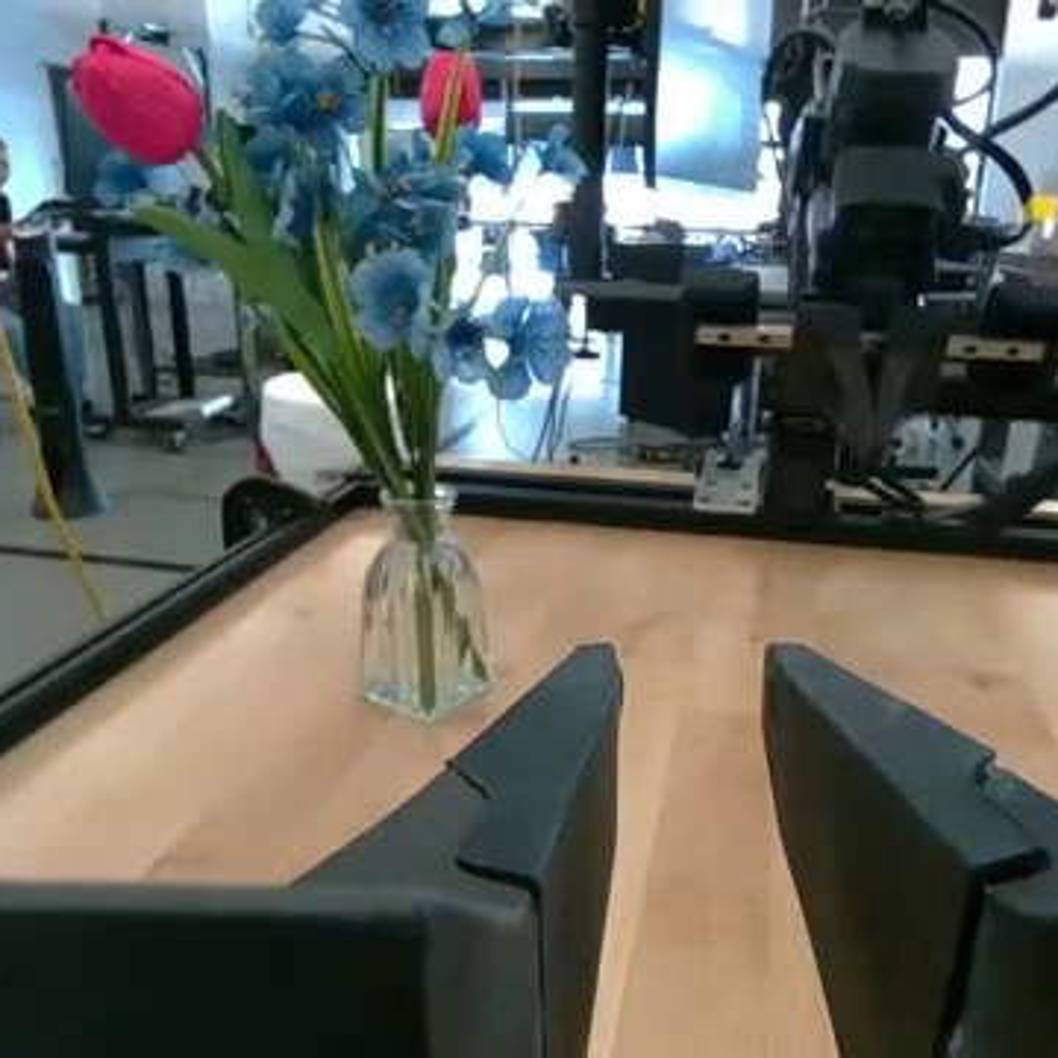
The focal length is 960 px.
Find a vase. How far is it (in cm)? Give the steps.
Position in the image: (427, 627)
Edges: (426, 501), (426, 718)
Size in the image = 718 − 501 = 217 px
Actual size ≈ 11.3 cm
Depth = focal length × actual size / size in the image = 960 × 11.3 / 217 = 50.0 cm
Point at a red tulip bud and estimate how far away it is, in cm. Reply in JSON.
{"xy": [139, 98], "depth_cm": 37.6}
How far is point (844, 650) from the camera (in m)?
0.58
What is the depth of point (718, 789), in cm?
43.9
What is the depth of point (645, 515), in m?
0.80
